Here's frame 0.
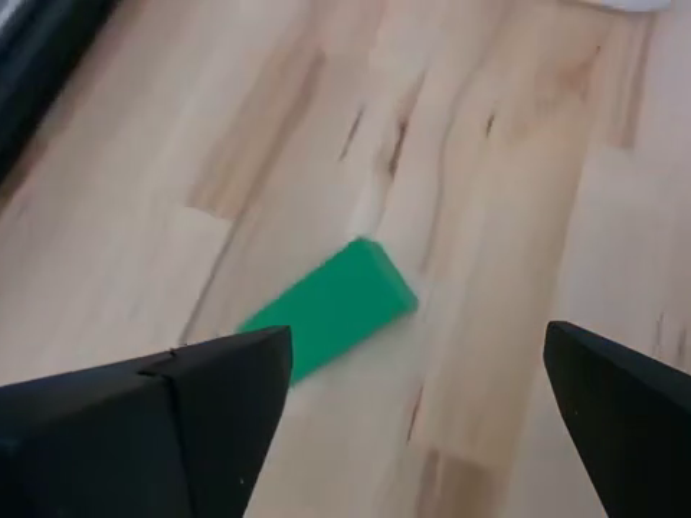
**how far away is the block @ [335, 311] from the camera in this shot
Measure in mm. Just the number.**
170

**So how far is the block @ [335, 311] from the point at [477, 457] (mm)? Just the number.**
75

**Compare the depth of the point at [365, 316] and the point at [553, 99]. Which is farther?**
point at [553, 99]

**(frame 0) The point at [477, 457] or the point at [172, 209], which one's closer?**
point at [477, 457]

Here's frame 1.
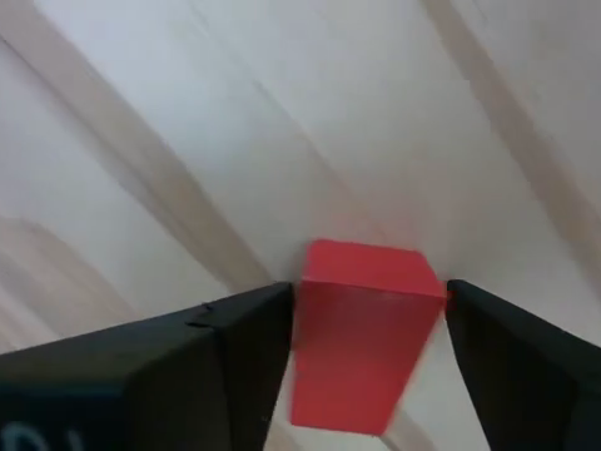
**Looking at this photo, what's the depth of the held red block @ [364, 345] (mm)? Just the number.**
96

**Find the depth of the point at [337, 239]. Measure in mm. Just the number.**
110

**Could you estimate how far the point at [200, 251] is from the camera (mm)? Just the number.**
114

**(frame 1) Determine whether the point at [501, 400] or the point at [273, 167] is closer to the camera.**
point at [501, 400]

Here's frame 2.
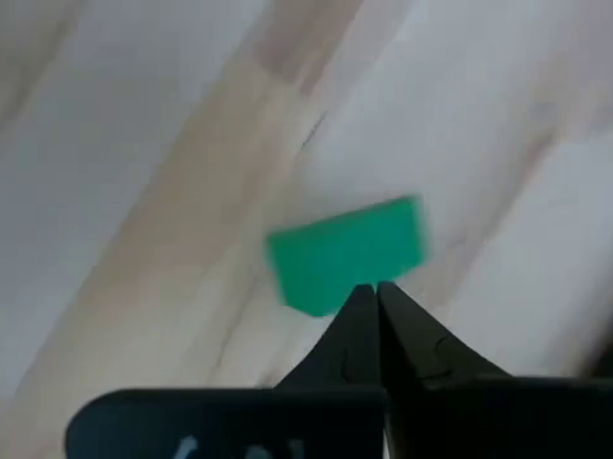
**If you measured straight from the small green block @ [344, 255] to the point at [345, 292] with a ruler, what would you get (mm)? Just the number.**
15

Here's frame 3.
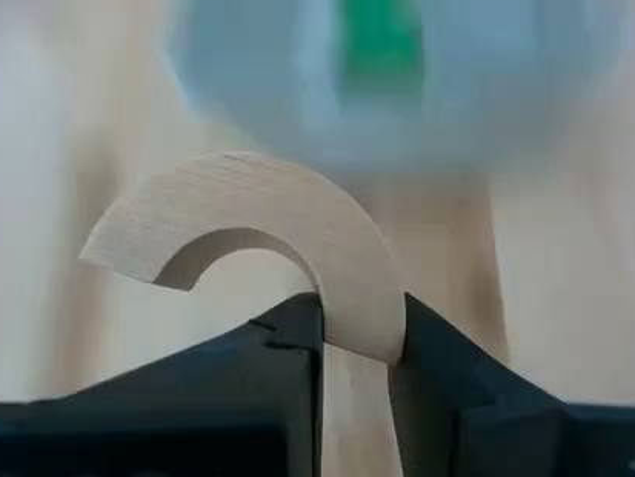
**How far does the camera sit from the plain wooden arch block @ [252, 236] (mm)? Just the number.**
97

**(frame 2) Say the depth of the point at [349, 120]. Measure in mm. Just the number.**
154

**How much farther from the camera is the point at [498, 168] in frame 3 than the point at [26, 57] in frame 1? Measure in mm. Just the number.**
98

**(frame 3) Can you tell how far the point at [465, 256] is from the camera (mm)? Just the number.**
196

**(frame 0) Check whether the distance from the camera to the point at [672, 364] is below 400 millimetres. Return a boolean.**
True

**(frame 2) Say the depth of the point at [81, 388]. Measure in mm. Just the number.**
147

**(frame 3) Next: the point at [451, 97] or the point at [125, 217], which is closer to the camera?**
point at [125, 217]

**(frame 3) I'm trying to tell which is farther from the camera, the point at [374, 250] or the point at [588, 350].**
point at [588, 350]

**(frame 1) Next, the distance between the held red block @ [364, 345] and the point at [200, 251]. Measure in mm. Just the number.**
51

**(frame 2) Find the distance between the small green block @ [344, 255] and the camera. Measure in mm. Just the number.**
156

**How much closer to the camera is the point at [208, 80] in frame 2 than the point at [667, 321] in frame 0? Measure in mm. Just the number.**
39

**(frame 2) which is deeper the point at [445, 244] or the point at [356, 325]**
point at [445, 244]

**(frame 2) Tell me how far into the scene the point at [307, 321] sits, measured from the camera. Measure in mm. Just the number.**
162

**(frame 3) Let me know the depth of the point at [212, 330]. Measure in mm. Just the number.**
211

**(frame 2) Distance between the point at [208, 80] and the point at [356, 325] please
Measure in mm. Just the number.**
103

